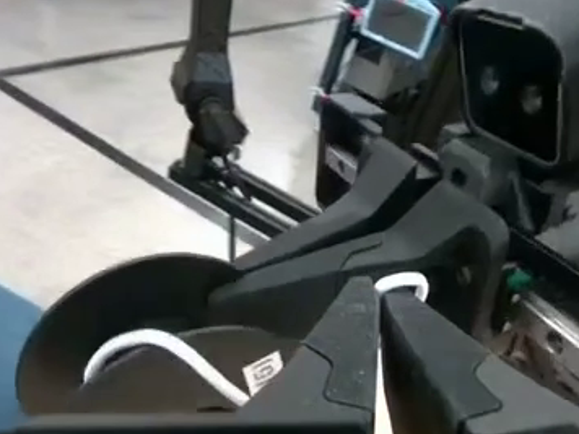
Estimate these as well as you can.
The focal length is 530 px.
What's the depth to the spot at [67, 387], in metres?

0.133 metres

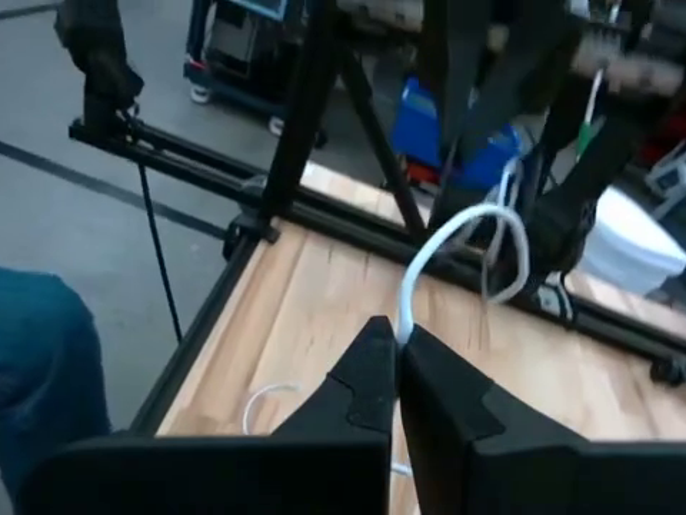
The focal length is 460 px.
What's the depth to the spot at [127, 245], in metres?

1.512 metres

